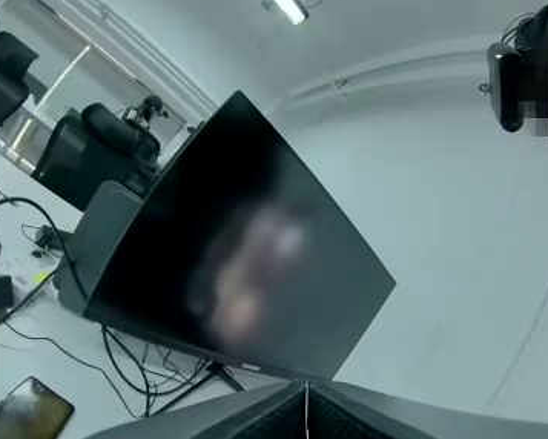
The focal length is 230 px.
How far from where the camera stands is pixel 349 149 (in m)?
1.900

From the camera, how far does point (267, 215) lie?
35.8 cm

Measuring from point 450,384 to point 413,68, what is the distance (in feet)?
6.771

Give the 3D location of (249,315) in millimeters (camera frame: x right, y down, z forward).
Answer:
(-45, 162, 372)

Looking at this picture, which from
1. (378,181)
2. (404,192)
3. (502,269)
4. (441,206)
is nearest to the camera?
(502,269)

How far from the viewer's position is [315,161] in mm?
2137

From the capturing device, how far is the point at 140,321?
28.5 cm

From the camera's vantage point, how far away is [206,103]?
254.9cm

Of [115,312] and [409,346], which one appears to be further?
[409,346]

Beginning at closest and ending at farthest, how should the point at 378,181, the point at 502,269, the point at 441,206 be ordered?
the point at 502,269, the point at 441,206, the point at 378,181

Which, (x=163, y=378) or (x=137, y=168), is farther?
(x=137, y=168)

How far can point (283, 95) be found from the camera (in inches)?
114.72

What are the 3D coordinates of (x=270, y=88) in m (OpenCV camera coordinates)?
(-0.063, -1.634, 2.815)

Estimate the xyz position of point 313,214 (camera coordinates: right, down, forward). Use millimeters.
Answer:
(69, -10, 402)

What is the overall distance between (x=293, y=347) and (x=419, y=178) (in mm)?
1245

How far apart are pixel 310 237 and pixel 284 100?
116.90 inches

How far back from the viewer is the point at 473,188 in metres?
0.947

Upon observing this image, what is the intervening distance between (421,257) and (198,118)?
278.8 cm

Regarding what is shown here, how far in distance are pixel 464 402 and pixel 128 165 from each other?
6.210 feet

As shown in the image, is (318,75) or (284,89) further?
(284,89)

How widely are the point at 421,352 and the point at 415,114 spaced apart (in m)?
1.727

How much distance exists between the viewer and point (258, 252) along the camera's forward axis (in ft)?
1.187

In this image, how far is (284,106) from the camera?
9.686 ft
